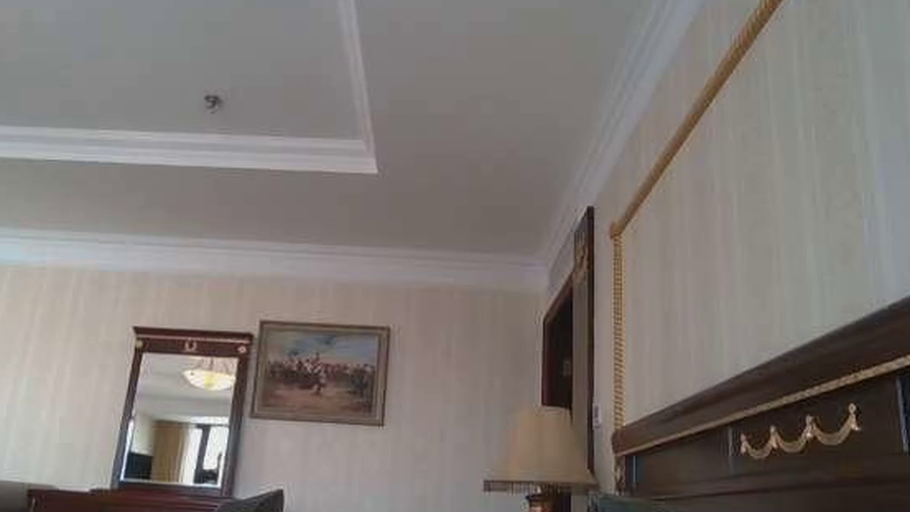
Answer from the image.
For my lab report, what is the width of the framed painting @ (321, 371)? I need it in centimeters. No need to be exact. 78 cm.
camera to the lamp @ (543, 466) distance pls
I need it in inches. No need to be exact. 92 in.
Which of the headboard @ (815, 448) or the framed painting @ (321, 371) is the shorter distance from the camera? The headboard.
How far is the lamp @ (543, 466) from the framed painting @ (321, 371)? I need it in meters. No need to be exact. 1.87 m.
